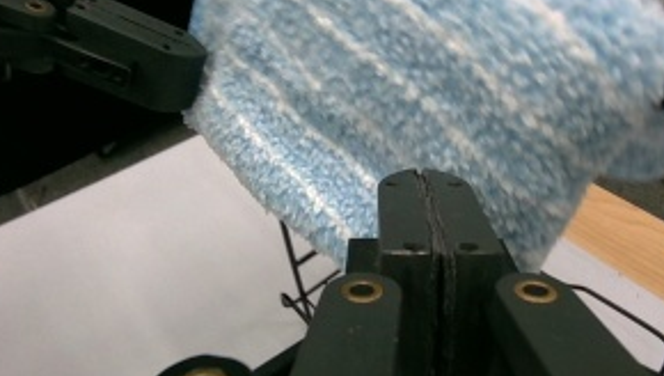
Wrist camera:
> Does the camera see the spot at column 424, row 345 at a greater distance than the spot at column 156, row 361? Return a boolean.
false
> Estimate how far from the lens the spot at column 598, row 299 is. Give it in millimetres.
350 millimetres
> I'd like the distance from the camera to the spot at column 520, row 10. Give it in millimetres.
109 millimetres
